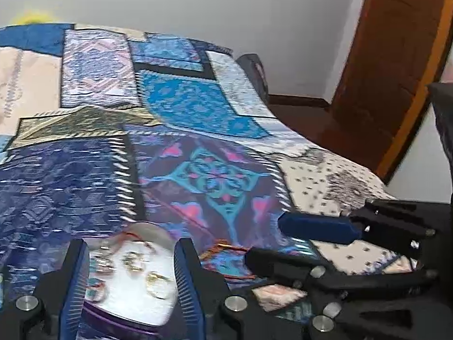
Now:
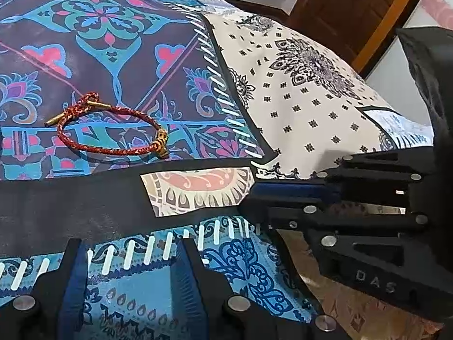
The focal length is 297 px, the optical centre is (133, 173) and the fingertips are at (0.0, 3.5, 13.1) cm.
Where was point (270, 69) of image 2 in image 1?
[324, 200]
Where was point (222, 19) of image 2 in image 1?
[289, 161]
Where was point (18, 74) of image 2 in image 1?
[173, 223]
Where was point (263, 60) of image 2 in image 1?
[318, 194]
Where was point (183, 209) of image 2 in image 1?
[277, 306]
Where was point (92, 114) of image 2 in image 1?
[223, 252]
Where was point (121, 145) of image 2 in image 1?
[240, 271]
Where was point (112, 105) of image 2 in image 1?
[232, 245]
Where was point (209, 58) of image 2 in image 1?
[284, 201]
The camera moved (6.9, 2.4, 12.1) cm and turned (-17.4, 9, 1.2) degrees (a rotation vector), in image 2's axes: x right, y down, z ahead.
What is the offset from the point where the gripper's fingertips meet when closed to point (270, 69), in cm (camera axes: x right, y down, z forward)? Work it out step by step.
Match in image 1: (324, 200)
Lens distortion: too large to triangulate
Depth by eye ≈ 24.6 cm
Right of the camera ≈ 13.0 cm
Down from the camera ≈ -9.8 cm
From the fingertips = (right, down, depth) - fingertips = (13.0, -9.8, 24.6) - (0.0, 3.5, 13.1) = (13.0, -13.3, 11.5) cm
If I closed now, would that point be between the fingertips? no
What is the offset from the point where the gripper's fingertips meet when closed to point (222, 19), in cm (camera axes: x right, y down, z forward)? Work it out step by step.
Match in image 1: (289, 161)
Lens distortion: too large to triangulate
Depth by eye ≈ 26.6 cm
Right of the camera ≈ 9.2 cm
Down from the camera ≈ -15.8 cm
From the fingertips = (right, down, depth) - fingertips = (9.2, -15.8, 26.6) - (0.0, 3.5, 13.1) = (9.2, -19.3, 13.5) cm
If I closed now, would that point be between the fingertips? no
